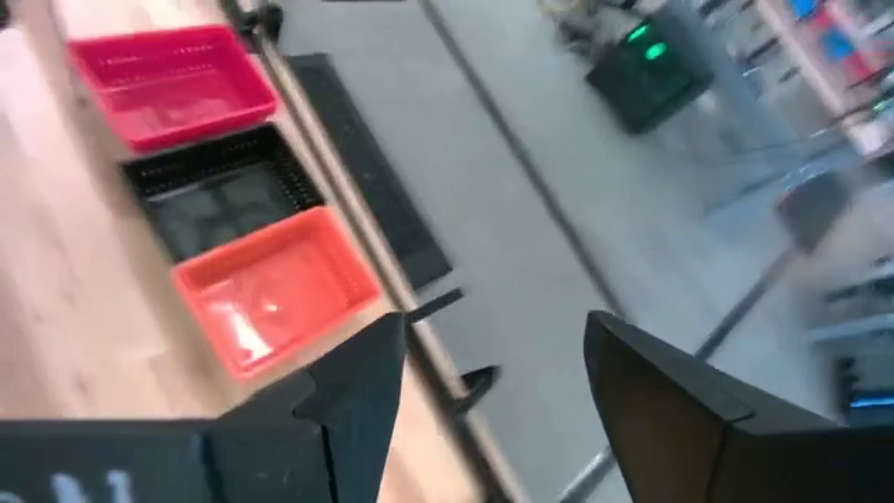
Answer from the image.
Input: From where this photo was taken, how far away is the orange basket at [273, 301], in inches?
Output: The orange basket at [273, 301] sits about 18.2 in away.
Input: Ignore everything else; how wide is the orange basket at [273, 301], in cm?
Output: I'd estimate 15.5 cm.
